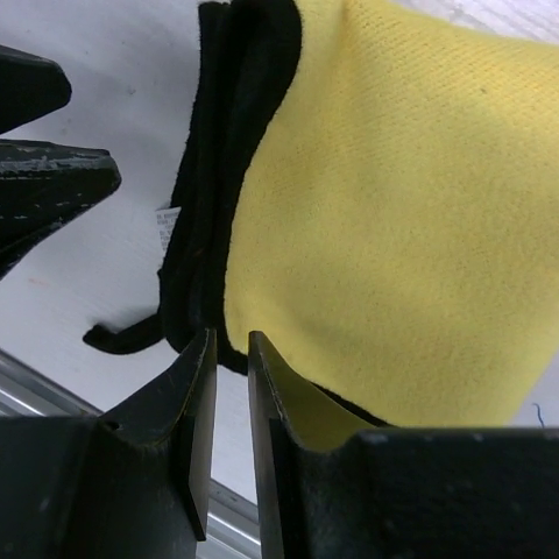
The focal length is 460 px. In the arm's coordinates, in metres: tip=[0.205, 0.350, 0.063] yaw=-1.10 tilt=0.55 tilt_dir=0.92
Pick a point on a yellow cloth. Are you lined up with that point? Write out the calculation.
Yellow cloth: pixel (414, 256)
Going straight down, the gripper lands at: (256, 296)
Gap right in the image ≈ 0.057 m
Gap up in the image ≈ 0.022 m
Image right, in the arm's axes = (cos(yaw), sin(yaw)) = (cos(-1.10), sin(-1.10)) = (0.454, -0.891)
Image up, in the arm's axes = (-sin(yaw), cos(yaw)) = (0.891, 0.454)
Move = gap right × image right + gap up × image up = 0.057 × (0.454, -0.891) + 0.022 × (0.891, 0.454) = (0.045, -0.041) m
Target = tip + move = (0.205, 0.350) + (0.045, -0.041) = (0.250, 0.309) m
Length of the move = √(0.045² + (-0.041)²) = 0.061 m
Lined up (within 0.02 m)? 0.061 ≥ 0.02, so no
